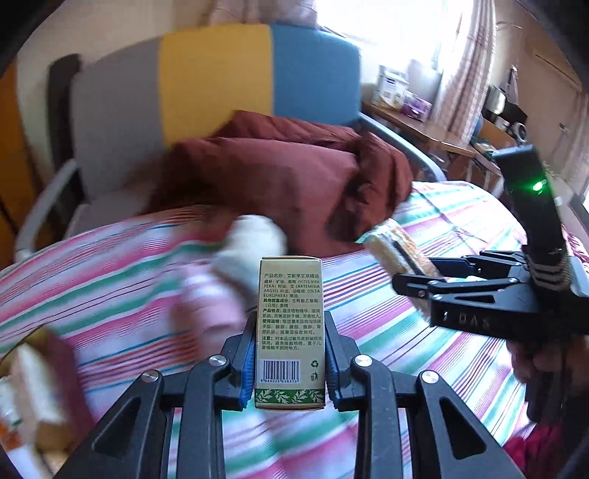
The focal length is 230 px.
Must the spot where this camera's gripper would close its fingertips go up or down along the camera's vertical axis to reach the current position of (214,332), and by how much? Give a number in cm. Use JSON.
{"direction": "down", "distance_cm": 2.6}

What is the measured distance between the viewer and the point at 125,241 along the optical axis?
0.825ft

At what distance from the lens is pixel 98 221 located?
526mm

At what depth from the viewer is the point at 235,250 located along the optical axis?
8.06 inches

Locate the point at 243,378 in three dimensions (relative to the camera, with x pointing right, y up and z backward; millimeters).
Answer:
(-18, -47, -76)

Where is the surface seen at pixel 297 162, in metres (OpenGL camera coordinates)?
(0.009, 0.117, -0.264)

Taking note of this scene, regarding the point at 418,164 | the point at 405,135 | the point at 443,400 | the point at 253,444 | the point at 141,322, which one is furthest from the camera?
the point at 405,135

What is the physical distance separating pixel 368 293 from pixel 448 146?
979mm

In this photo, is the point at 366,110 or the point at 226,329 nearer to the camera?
the point at 226,329

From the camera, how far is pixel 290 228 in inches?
9.21

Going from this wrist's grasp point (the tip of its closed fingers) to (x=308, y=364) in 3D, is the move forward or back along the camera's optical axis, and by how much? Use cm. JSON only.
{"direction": "back", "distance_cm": 3.6}

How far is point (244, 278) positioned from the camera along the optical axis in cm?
19.5

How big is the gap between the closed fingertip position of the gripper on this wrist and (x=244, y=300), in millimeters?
78

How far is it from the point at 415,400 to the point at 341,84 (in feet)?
2.988

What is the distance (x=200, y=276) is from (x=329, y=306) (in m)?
0.131

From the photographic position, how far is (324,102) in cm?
67.4

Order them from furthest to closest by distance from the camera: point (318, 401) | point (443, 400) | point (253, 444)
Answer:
point (253, 444) → point (318, 401) → point (443, 400)

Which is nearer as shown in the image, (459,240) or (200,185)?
(200,185)

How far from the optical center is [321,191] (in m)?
0.256

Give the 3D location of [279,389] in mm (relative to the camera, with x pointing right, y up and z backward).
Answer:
(-5, -60, -90)

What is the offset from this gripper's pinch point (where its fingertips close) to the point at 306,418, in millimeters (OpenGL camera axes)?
(14, -103, -26)

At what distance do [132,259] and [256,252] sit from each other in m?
0.170

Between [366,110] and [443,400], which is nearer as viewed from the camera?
[443,400]

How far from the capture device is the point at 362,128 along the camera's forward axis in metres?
0.762

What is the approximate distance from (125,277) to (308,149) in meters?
0.292

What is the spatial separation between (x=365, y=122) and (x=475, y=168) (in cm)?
126.6

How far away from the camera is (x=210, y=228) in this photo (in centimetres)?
27.8
